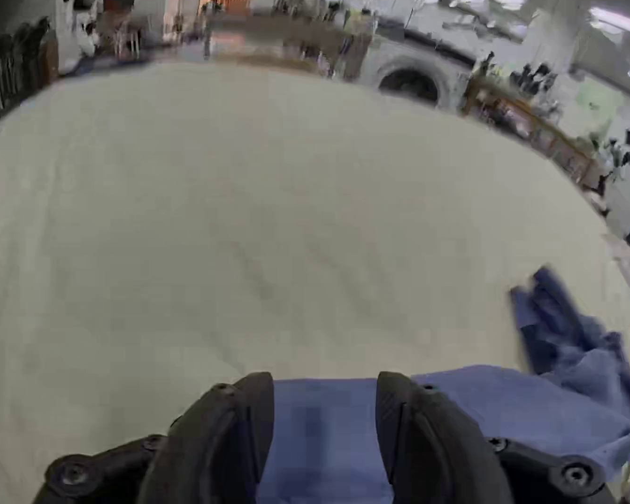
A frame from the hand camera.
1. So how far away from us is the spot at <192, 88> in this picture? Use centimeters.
45.0 cm
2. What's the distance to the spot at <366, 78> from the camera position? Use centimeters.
116.7 cm
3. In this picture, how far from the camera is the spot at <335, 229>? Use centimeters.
25.8 cm
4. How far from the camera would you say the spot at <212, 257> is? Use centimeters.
20.5 cm
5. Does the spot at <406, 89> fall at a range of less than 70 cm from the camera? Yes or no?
no
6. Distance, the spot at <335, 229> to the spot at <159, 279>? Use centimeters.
16.4 cm
